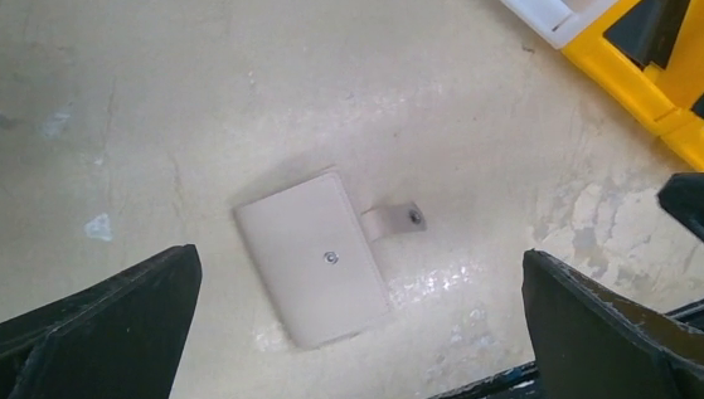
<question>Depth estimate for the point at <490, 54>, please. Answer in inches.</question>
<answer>Looks like 16.5 inches.</answer>
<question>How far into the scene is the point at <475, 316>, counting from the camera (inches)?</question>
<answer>Roughly 16.9 inches from the viewpoint.</answer>
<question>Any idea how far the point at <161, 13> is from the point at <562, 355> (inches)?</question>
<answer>I get 13.1 inches.</answer>
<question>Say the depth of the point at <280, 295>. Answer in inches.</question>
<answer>Approximately 14.6 inches.</answer>
